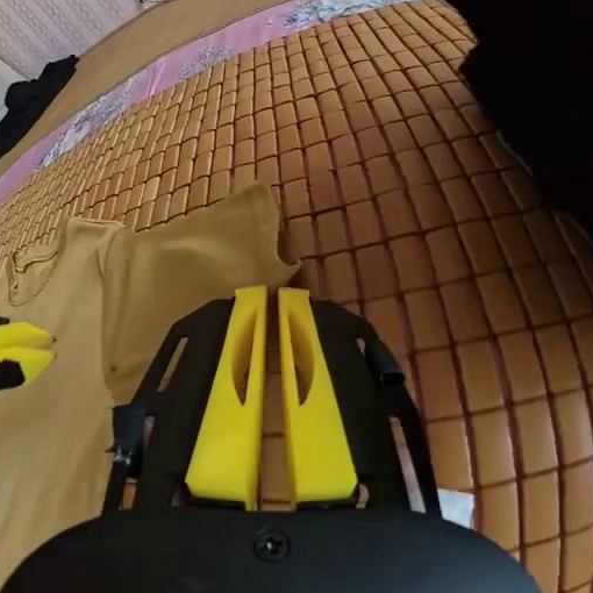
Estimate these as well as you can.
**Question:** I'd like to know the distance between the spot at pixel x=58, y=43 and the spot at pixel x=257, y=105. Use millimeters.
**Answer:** Somewhere around 1534 millimeters.

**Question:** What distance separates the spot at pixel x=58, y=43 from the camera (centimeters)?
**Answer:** 95.3 centimeters from the camera.

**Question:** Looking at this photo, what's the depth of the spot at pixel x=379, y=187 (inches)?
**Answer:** 8.5 inches, roughly.

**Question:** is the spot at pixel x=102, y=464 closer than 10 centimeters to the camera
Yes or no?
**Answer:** No

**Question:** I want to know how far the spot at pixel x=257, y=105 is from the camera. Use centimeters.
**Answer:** Roughly 30.4 centimeters.

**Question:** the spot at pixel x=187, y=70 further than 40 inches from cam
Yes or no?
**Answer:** No

